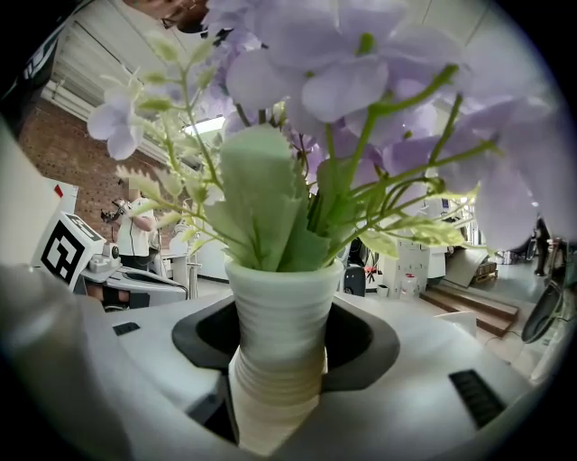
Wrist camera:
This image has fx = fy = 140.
**Could you tell me how far apart the spot at (411, 260) and the spot at (206, 285) really are?**
4.18 m.

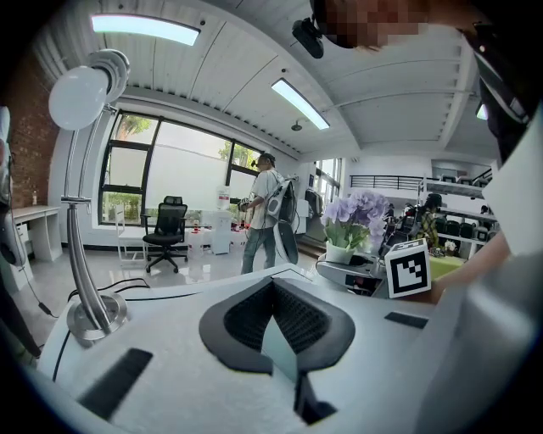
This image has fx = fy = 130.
**Could you tell me how far apart the spot at (262, 197) and the flower located at (356, 213) really are?**
1.16 m.

